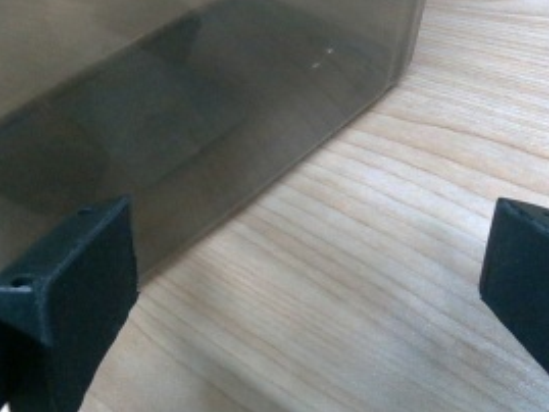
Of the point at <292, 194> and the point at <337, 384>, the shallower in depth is the point at <337, 384>.
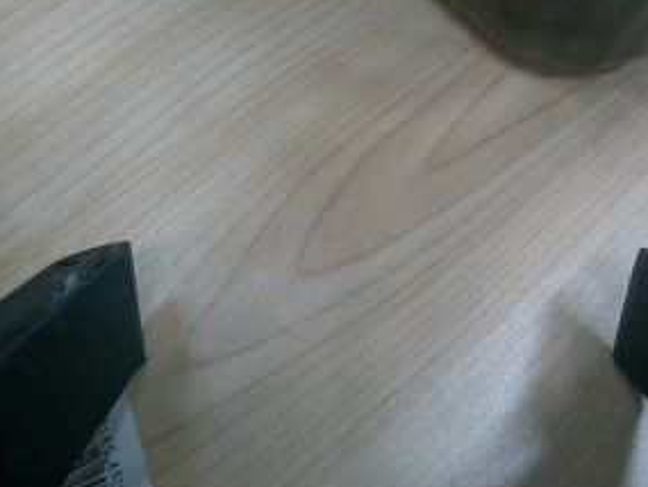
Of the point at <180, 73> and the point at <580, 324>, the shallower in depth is the point at <580, 324>.
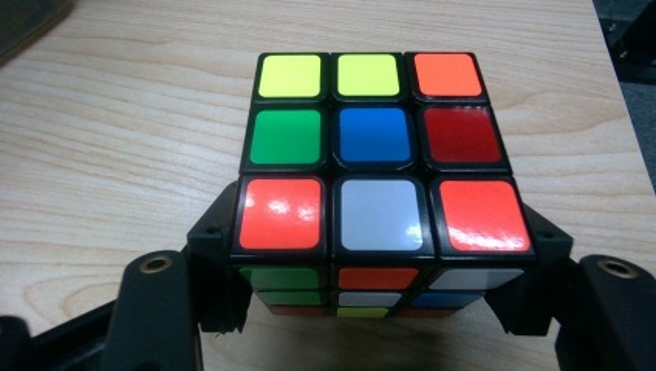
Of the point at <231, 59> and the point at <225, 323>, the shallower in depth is the point at <225, 323>.
